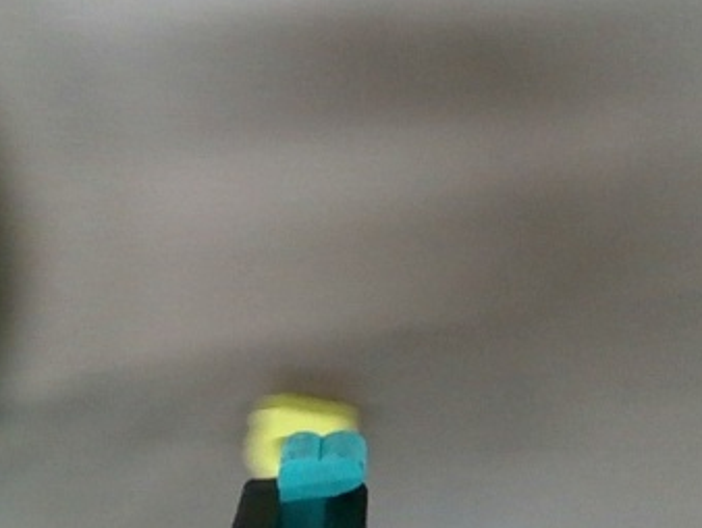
The range from the camera to the spot at x=439, y=171 is 197 mm.
Checking the spot at x=256, y=506 against the spot at x=420, y=142, the one with less depth is the spot at x=256, y=506.
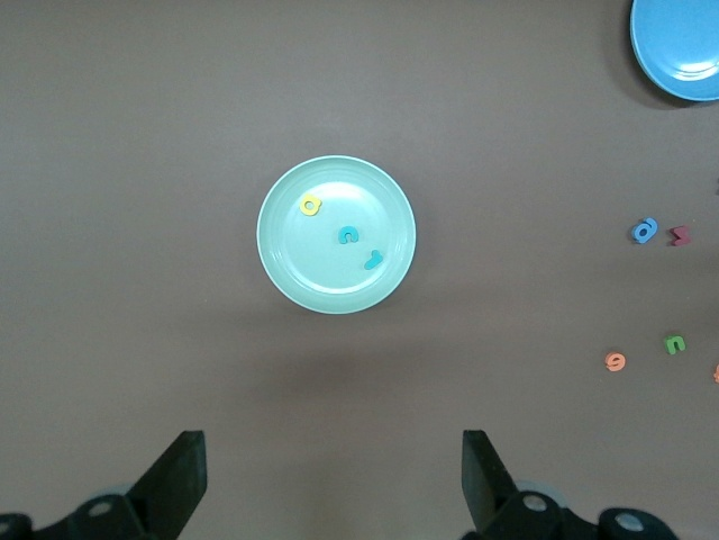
The range from the camera to the spot at x=312, y=64 is 533 mm.
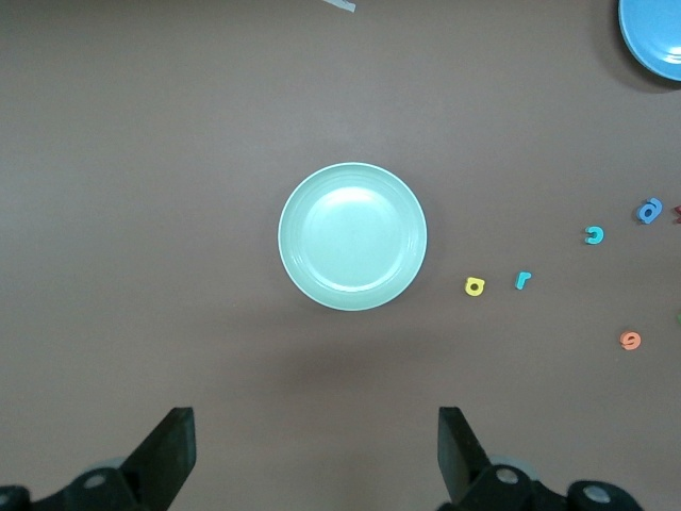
The range from the camera to the spot at x=517, y=253 is 576 mm.
